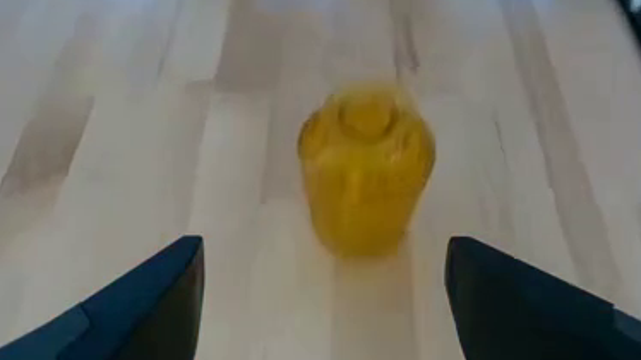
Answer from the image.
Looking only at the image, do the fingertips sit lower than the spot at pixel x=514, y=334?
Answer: No.
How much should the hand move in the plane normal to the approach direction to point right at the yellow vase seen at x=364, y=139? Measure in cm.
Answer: Move 3 centimetres to the right and 3 centimetres down.
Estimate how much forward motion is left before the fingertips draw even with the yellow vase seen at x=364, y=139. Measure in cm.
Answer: It's 17 centimetres.
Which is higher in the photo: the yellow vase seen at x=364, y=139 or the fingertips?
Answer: In the photo, the yellow vase seen at x=364, y=139 appears higher than the fingertips.
